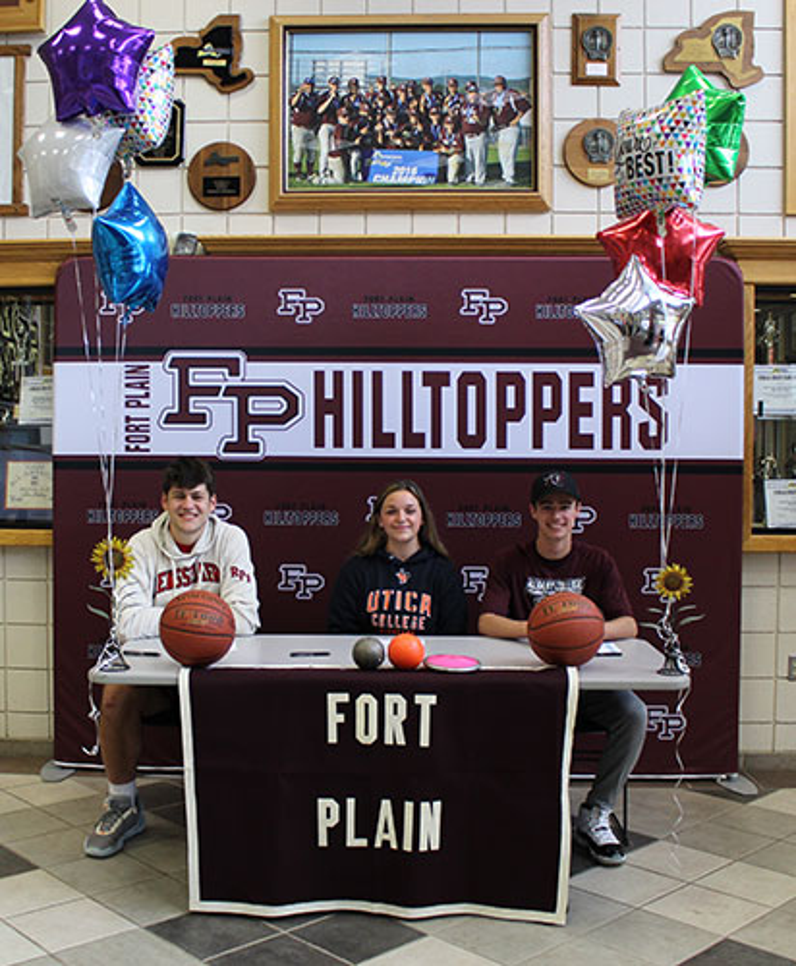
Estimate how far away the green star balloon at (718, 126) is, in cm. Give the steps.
Edge pixels: (686, 68), (737, 175)
Physical size ≈ 36.3 cm
Apparent size = √((737 - 686)² + (175 - 68)²) = 119 px
Focal length ≈ 1050 px
Distance = focal length × physical size / apparent size = 1050 × 36.3 / 119 = 320.3 cm
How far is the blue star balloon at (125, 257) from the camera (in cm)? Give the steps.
Edge pixels: (125, 180), (149, 312)
Physical size ≈ 39.9 cm
Apparent size = √((149 - 125)² + (312 - 180)²) = 134 px
Distance = focal length × physical size / apparent size = 1050 × 39.9 / 134 = 312.6 cm
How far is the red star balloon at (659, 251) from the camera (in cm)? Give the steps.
Edge pixels: (596, 235), (705, 276)
Physical size ≈ 35.1 cm
Apparent size = √((705 - 596)² + (276 - 235)²) = 116 px
Distance = focal length × physical size / apparent size = 1050 × 35.1 / 116 = 317.7 cm
